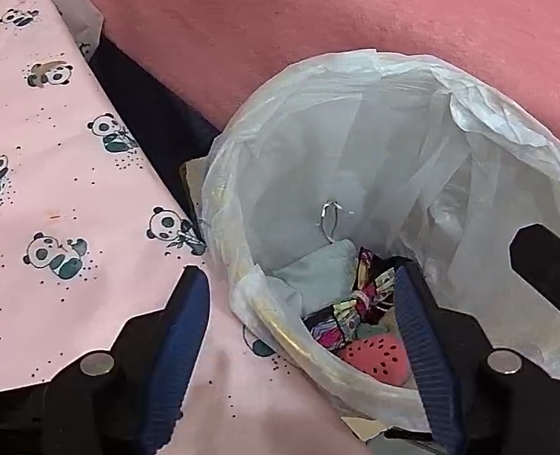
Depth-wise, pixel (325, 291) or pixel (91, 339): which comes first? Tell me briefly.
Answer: Pretty sure it's pixel (91, 339).
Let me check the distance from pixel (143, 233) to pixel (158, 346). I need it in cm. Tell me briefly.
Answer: Estimated: 16.4 cm.
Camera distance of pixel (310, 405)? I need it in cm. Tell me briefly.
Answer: Depth: 21.7 cm.
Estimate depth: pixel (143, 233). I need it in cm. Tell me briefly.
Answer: Close to 24.9 cm.
